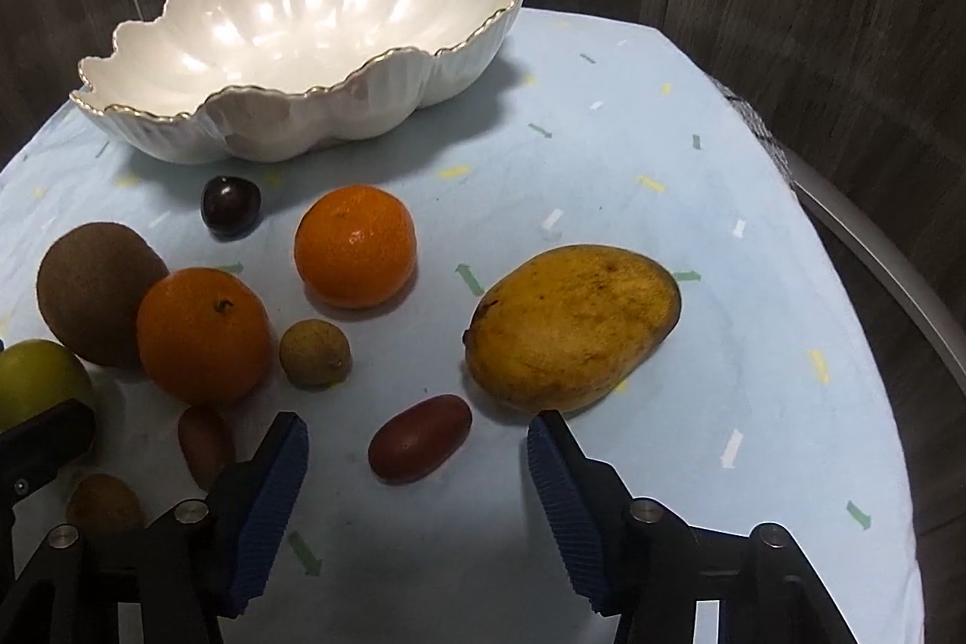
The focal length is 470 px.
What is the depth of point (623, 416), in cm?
13.6
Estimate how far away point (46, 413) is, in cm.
10.4
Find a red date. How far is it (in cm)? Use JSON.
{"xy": [419, 437], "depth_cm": 12.5}
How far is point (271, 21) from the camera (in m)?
0.323
